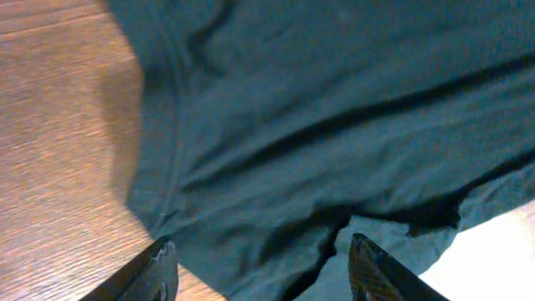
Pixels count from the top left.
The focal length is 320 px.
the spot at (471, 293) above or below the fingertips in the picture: below
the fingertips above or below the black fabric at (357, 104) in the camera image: below
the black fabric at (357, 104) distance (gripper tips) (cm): 14.3
